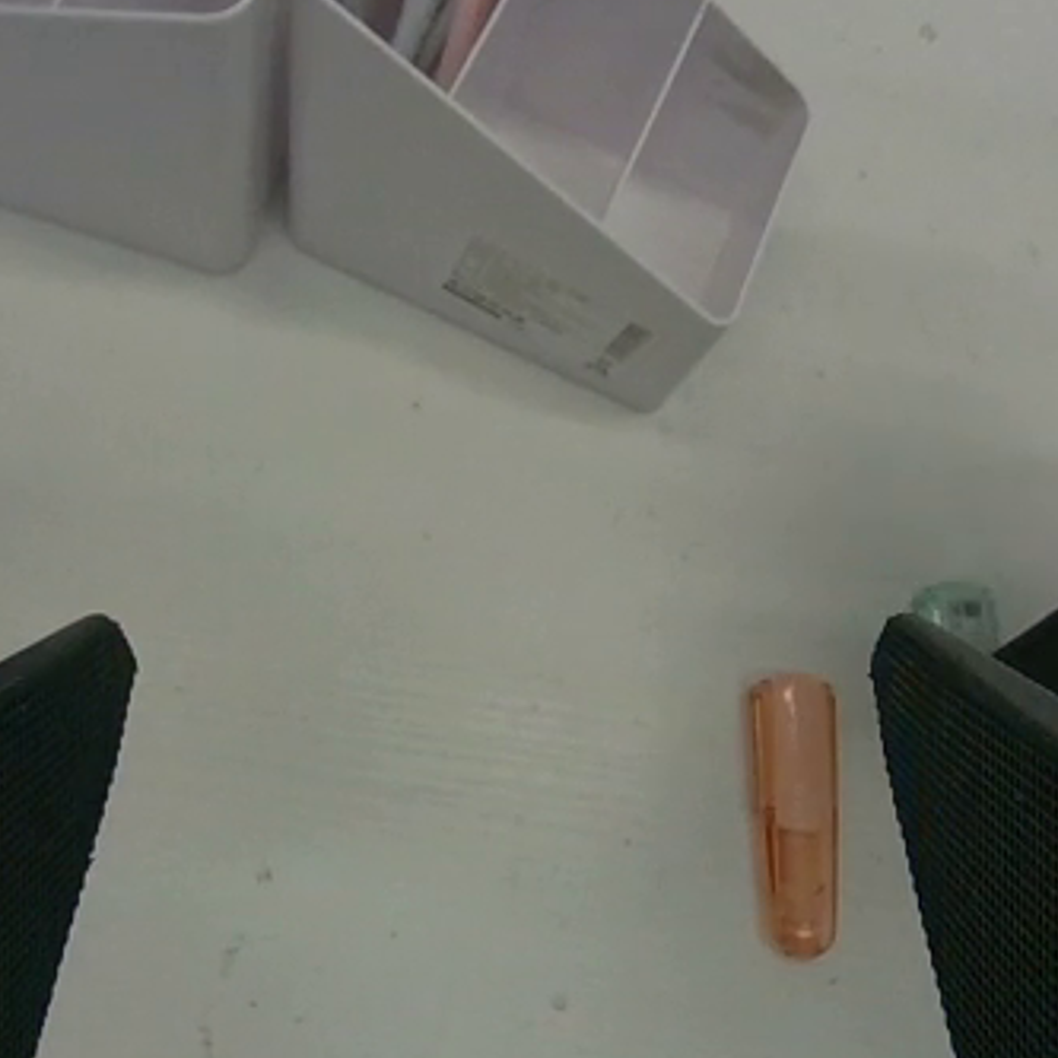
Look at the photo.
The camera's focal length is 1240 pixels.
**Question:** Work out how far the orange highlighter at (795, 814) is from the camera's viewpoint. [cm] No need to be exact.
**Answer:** 38 cm

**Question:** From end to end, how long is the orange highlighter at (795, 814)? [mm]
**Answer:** 85 mm

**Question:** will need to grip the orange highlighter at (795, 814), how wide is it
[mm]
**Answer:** 27 mm

